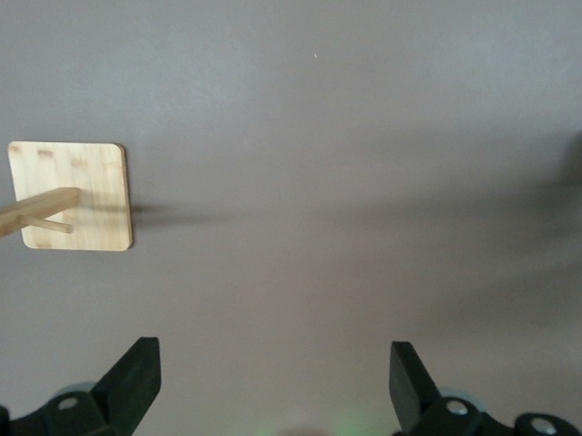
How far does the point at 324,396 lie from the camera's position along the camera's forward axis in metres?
0.669

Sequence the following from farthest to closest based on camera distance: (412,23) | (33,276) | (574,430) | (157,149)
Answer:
(33,276)
(157,149)
(412,23)
(574,430)

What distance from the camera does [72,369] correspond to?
0.666m

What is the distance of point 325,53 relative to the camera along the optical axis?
0.524 meters

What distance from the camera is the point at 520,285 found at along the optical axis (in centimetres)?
60.6

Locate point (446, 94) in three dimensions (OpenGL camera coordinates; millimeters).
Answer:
(214, 171, -533)

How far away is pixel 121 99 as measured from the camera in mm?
546

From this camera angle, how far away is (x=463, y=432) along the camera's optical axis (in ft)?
0.310

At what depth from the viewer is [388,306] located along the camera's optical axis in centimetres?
62.1

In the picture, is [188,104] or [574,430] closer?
[574,430]

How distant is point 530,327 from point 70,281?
74.4 cm

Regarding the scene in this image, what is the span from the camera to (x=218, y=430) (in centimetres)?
69.4

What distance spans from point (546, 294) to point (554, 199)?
0.155 metres

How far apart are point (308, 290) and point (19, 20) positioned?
0.548m

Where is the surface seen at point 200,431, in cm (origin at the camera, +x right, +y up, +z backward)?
(-16.0, -37.9, -69.5)

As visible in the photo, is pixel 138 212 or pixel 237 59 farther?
pixel 138 212

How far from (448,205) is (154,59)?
1.525 feet
